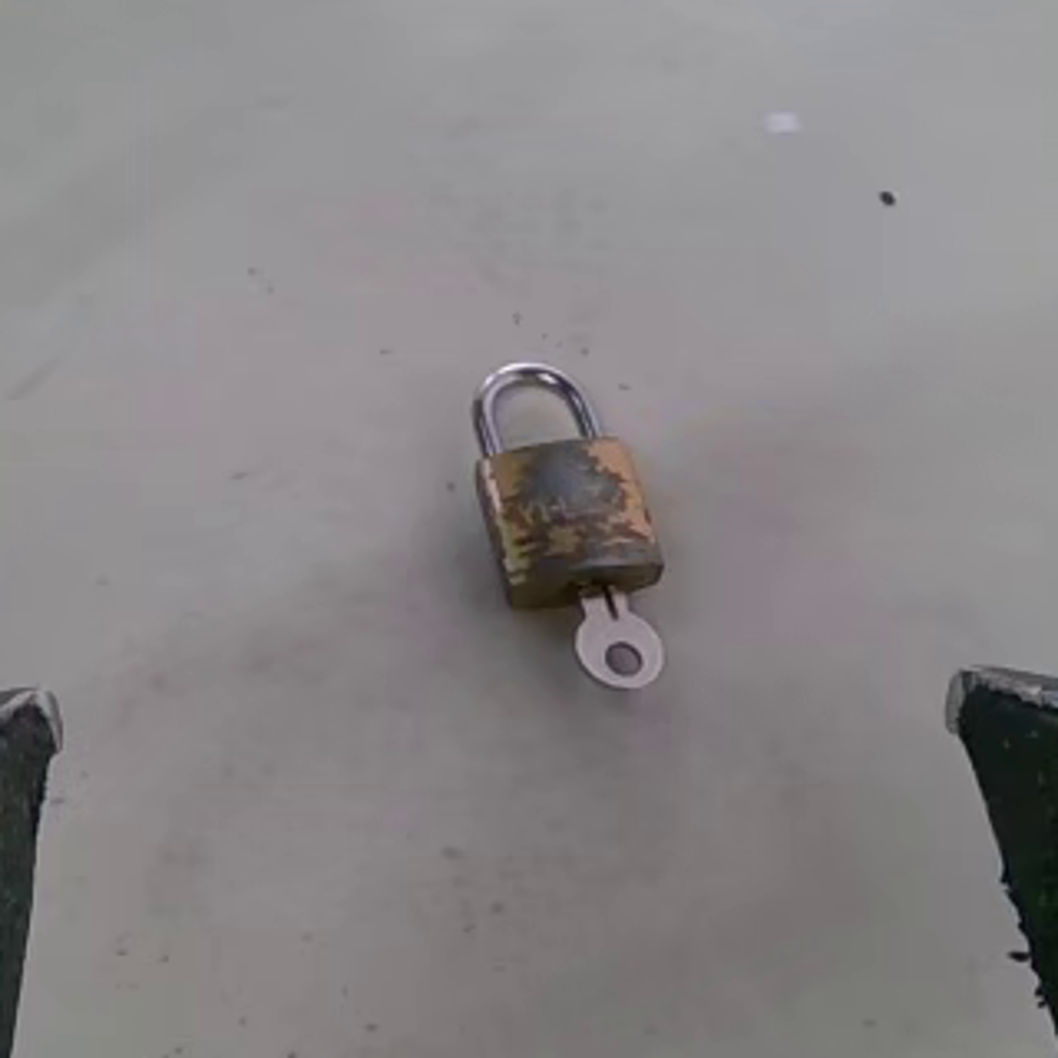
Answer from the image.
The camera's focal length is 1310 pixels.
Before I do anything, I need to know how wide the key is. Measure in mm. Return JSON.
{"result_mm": 12}
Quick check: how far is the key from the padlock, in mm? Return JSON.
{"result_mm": 20}
